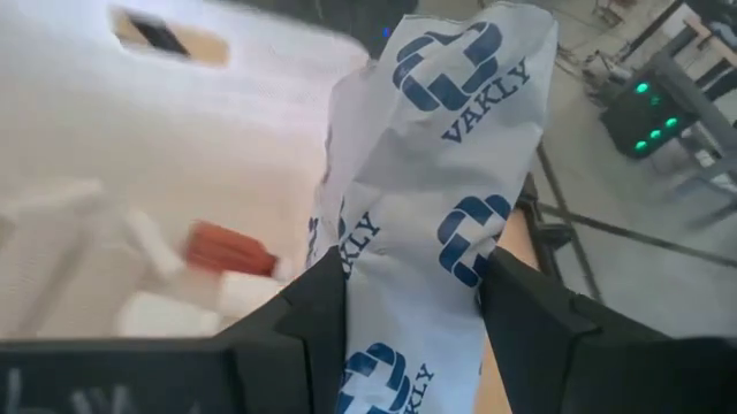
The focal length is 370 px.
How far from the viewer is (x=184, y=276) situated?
0.36 m

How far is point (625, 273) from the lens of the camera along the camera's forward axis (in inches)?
77.47

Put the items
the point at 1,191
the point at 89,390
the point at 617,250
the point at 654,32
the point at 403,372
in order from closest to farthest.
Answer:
the point at 89,390 → the point at 403,372 → the point at 1,191 → the point at 617,250 → the point at 654,32

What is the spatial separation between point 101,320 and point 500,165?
1.114 feet

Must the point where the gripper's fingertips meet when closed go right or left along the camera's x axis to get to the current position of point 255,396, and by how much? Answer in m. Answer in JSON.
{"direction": "left", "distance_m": 0.024}

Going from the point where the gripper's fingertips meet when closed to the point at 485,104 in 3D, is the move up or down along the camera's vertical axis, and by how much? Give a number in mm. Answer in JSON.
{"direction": "up", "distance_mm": 43}

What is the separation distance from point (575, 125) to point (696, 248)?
1113 millimetres

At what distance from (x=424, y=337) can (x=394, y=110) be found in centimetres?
5.7

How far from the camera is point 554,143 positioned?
252.8 cm

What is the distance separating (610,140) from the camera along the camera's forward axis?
284.4cm

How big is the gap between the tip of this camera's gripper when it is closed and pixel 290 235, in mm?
332

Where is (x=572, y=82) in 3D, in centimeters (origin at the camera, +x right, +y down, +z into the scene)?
(179.6, -110.8, 327.5)

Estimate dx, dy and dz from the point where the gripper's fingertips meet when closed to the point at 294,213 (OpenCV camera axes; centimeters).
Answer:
(-9.7, -1.2, 32.2)

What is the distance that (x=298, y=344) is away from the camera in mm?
58

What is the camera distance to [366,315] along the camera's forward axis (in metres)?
0.09

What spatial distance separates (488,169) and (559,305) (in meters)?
0.04

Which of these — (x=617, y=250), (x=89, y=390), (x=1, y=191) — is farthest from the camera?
(x=617, y=250)

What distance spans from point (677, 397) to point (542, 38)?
0.258ft

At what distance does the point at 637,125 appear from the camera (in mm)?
2709

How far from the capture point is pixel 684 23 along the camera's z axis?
9.174 ft

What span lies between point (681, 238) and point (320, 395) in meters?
3.04

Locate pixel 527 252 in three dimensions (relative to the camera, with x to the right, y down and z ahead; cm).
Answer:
(24.2, 6.8, 56.9)

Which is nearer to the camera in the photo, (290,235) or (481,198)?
(481,198)

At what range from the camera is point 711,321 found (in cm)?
198.6

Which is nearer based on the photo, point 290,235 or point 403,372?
point 403,372

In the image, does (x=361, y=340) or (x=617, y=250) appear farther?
(x=617, y=250)

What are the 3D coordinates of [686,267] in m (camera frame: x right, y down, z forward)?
(1.884, 0.355, 2.195)
